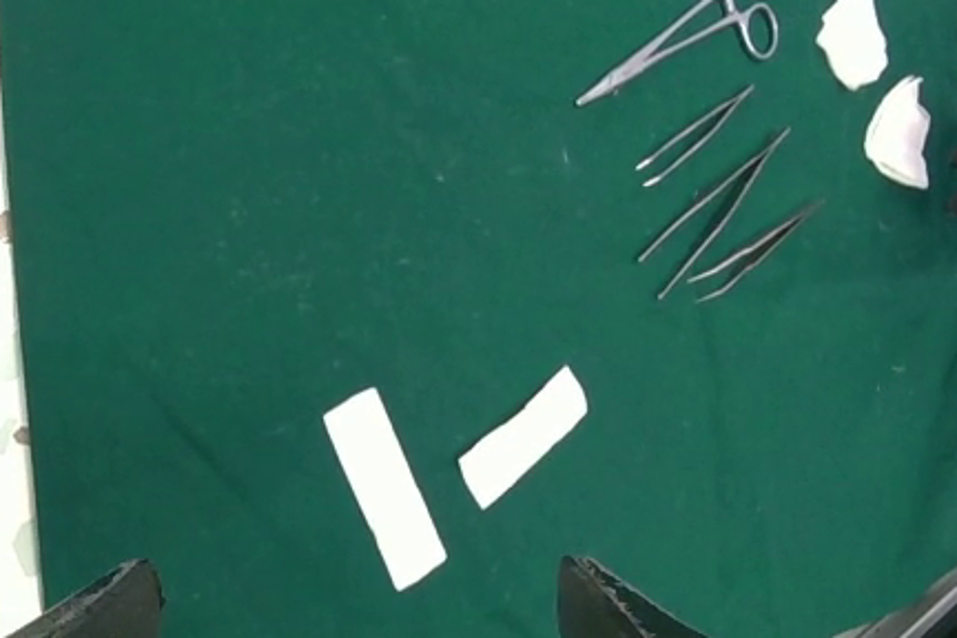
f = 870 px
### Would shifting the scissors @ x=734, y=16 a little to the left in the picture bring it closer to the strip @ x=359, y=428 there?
yes

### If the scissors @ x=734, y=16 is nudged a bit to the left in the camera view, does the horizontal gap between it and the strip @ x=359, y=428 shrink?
yes

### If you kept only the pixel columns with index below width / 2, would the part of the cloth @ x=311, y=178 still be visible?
yes

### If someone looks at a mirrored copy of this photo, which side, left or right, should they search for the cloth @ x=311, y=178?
right

